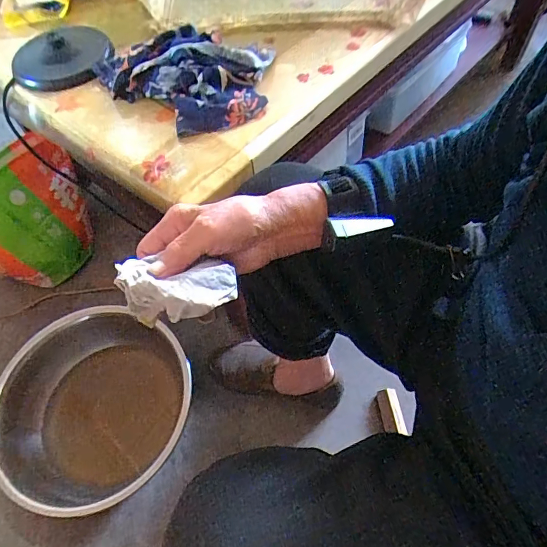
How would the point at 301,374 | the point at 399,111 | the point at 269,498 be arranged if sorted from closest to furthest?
the point at 269,498 → the point at 301,374 → the point at 399,111

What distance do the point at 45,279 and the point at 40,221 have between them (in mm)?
144

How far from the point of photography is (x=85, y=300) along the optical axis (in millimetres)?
1036

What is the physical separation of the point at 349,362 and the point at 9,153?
2.861ft

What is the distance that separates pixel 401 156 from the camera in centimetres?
44.0

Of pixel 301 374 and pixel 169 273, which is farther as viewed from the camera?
pixel 301 374

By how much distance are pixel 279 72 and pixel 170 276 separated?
386 millimetres

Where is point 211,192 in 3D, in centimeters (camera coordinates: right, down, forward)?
(-7.5, -9.9, 51.3)

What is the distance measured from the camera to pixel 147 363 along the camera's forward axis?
96.2cm

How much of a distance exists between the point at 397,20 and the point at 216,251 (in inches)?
19.90

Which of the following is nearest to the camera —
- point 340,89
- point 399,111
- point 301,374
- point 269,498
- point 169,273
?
point 169,273

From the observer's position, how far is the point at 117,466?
863 millimetres

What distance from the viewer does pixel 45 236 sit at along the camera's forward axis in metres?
0.98

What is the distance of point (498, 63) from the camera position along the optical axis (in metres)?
1.24

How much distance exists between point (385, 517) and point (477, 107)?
3.988 feet

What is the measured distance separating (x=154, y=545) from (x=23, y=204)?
75.2 centimetres

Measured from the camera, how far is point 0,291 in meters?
1.10

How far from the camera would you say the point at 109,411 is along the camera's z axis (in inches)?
35.47

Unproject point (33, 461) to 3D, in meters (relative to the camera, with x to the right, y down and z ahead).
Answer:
(-0.434, 0.338, 0.761)

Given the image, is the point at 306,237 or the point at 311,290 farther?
the point at 311,290

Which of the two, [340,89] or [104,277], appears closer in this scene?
[340,89]

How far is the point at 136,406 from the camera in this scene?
925 mm

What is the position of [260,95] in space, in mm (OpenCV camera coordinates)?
(-18, -244, 578)
